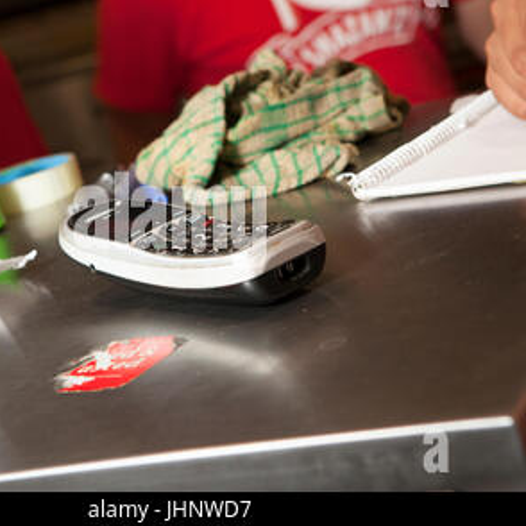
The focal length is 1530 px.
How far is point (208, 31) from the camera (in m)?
2.05
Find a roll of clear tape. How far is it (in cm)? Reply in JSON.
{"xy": [36, 183], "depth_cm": 137.1}
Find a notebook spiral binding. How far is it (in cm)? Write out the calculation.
Pixel: (419, 145)
Opposite edges: (351, 188), (496, 99)
Size in pixels = √((496 − 351)² + (188 − 99)²) = 170 px
Real size ≈ 13.1 cm
Distance from the camera = focal length × real size ÷ size in pixels = 1530 × 13.1 ÷ 170 = 117.9 cm
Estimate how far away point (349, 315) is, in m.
0.94
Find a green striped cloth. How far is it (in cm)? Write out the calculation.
Pixel: (269, 129)
Opposite edges: (136, 172), (405, 101)
Size in pixels = √((405 − 136)² + (172 − 101)²) = 278 px
Real size ≈ 22.5 cm
Distance from the camera = focal length × real size ÷ size in pixels = 1530 × 22.5 ÷ 278 = 123.8 cm
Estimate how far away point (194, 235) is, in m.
1.01
